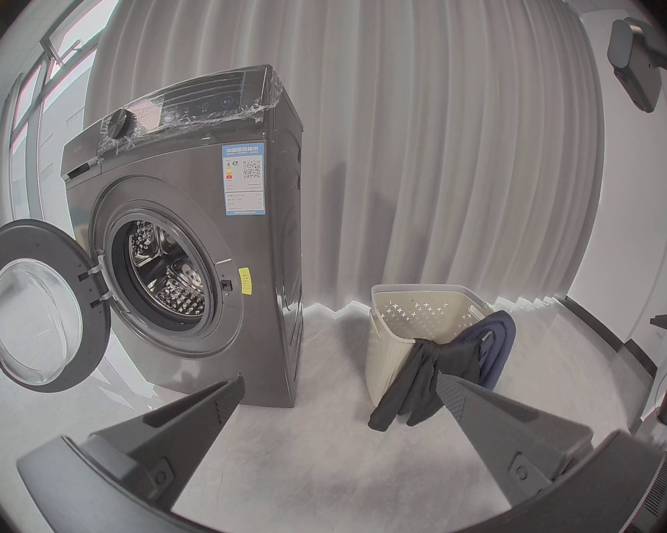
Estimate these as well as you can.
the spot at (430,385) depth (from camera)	42.5 centimeters.
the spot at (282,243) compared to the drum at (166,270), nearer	The spot at (282,243).
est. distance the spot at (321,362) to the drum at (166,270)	71.4 centimeters.
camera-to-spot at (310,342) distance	87.3 centimeters.
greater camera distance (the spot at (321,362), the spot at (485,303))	The spot at (321,362).
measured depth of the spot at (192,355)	45.5 centimeters.
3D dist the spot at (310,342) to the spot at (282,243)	60.2 centimeters.
